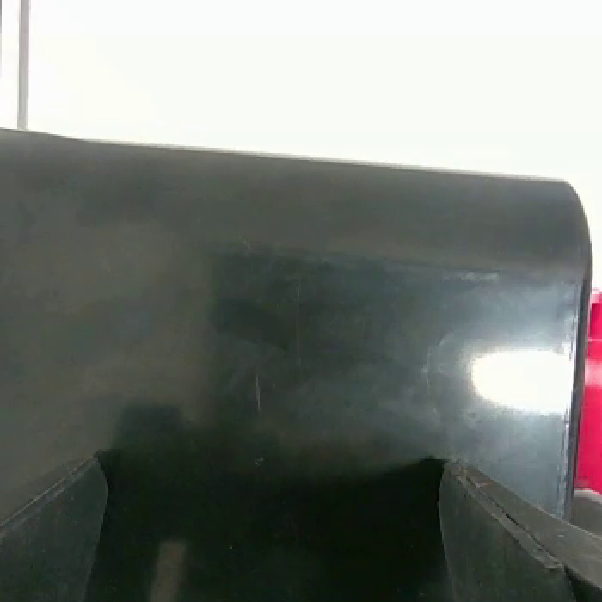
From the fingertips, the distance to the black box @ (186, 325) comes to 4cm.
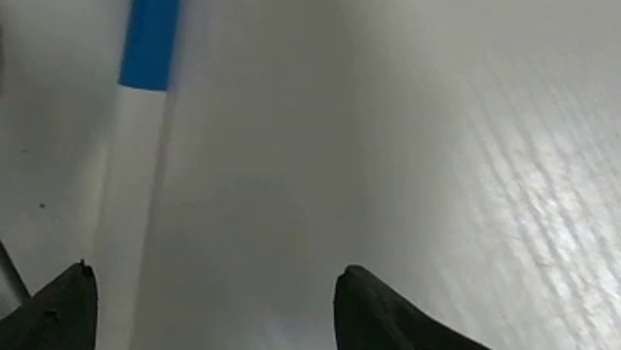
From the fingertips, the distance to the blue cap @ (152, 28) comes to 6cm.
